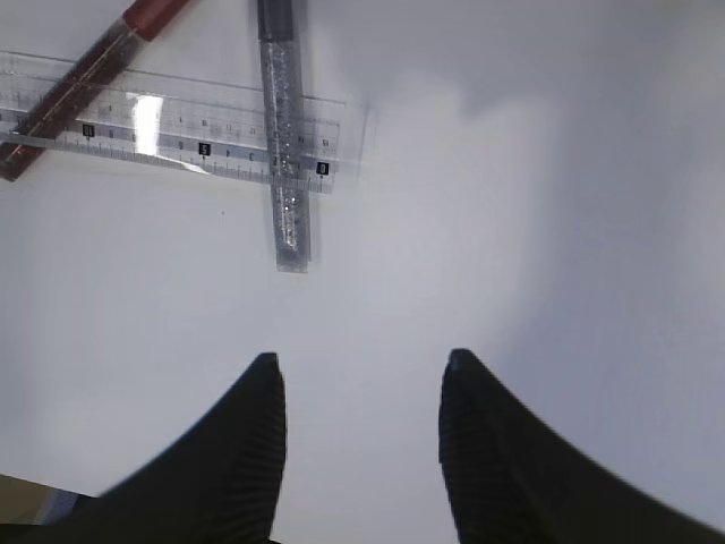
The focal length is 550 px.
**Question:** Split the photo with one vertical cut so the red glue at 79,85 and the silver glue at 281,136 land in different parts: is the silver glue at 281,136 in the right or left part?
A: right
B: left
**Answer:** A: right

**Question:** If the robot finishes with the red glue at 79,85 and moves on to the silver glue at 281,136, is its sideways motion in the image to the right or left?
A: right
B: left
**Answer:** A: right

